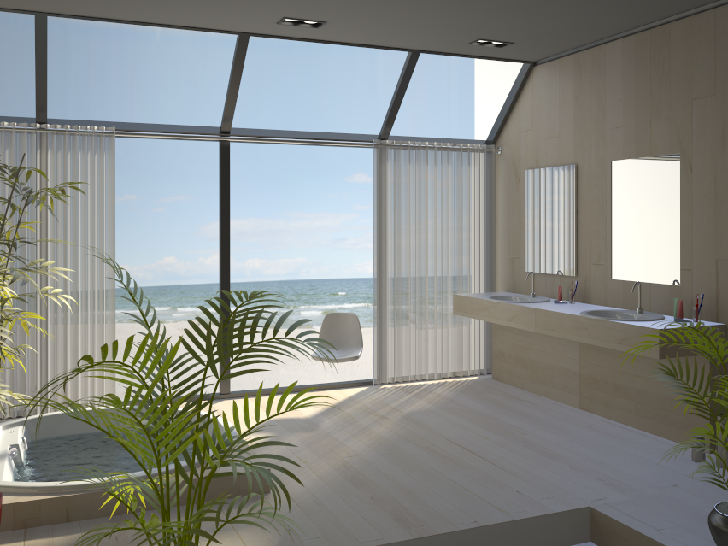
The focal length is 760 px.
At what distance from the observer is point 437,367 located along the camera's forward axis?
6.71 metres

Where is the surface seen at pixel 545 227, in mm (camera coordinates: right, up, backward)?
(1493, 373, -6199)

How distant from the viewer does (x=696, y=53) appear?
4.71m

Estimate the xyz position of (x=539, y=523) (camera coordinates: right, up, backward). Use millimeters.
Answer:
(833, -1184, -3663)

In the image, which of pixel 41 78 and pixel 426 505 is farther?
pixel 41 78

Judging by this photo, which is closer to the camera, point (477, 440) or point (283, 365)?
point (477, 440)

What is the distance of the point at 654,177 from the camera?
16.7 ft

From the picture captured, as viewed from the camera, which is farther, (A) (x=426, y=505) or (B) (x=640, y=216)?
(B) (x=640, y=216)

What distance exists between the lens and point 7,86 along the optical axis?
14.3 metres

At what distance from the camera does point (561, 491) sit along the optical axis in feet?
13.1

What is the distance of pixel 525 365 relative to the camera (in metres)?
6.34

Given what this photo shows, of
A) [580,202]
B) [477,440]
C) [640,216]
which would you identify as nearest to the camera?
[477,440]

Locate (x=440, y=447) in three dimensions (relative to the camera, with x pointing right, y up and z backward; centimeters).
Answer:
(47, -108, -477)

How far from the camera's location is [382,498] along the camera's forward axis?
390 centimetres

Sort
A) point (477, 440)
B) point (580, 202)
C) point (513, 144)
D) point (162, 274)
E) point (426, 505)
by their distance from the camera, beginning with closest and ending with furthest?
1. point (426, 505)
2. point (477, 440)
3. point (580, 202)
4. point (513, 144)
5. point (162, 274)

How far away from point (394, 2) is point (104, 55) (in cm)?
1221

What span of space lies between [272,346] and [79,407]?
1.87 ft

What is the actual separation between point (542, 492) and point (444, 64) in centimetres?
1400

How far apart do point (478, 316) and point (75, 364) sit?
3.12 m

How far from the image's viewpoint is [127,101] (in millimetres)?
15401

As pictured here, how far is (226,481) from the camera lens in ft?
12.8

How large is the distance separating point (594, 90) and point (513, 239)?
5.14 feet

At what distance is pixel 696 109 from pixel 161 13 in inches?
137
